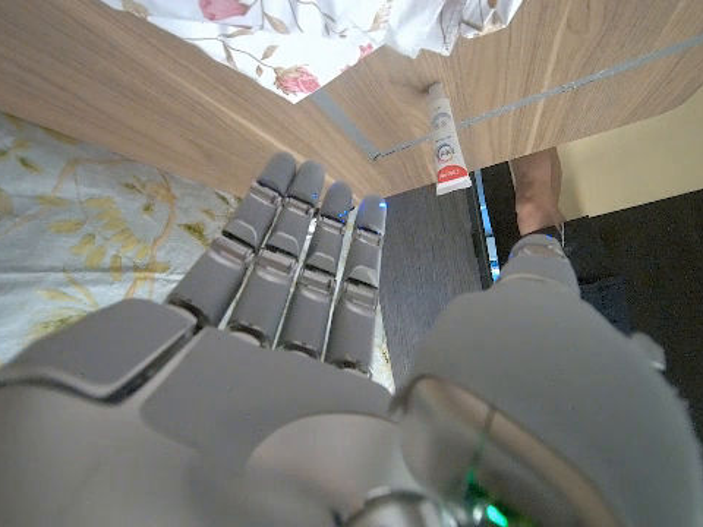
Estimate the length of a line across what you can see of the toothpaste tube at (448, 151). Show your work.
Real span ≈ 12.0 cm
Edge pixels: (442, 86), (453, 191)
Span in the image = √((453 - 442)² + (191 - 86)²) = 106 px
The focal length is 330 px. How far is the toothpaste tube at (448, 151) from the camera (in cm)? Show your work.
Distance from the camera = focal length × real span / span in the image = 330 × 12.0 / 106 = 37.4 cm
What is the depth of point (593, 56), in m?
0.385
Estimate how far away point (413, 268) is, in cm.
186.2
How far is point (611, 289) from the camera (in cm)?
116.1
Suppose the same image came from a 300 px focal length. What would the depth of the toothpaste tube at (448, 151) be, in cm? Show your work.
Distance from the camera = focal length × real span / span in the image = 300 × 12.0 / 106 = 34.0 cm
